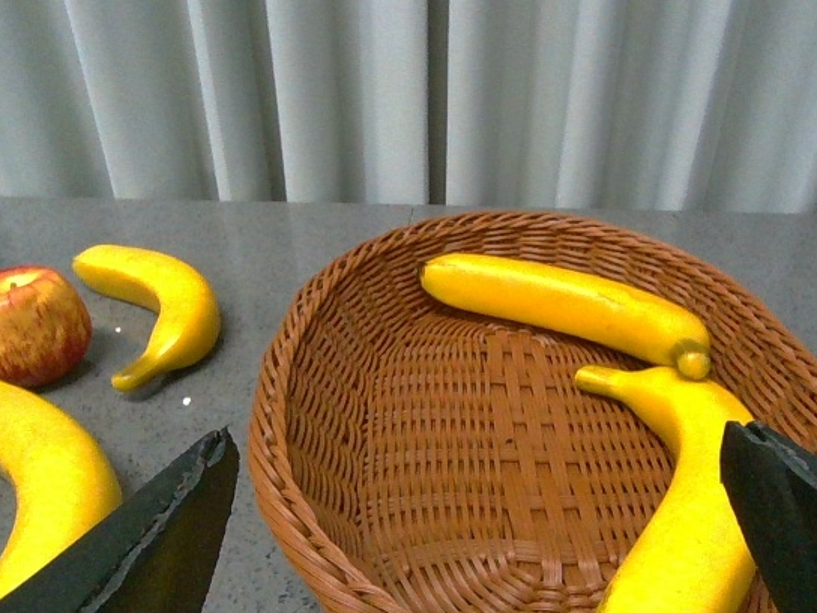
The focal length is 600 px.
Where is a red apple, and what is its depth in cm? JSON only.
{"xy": [18, 317], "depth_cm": 33.6}
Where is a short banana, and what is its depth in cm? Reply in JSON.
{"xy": [616, 314], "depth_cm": 34.2}
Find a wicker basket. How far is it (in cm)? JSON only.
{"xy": [457, 501], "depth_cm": 27.4}
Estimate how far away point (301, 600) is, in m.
0.243
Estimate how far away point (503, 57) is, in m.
0.581
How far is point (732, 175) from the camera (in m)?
0.632
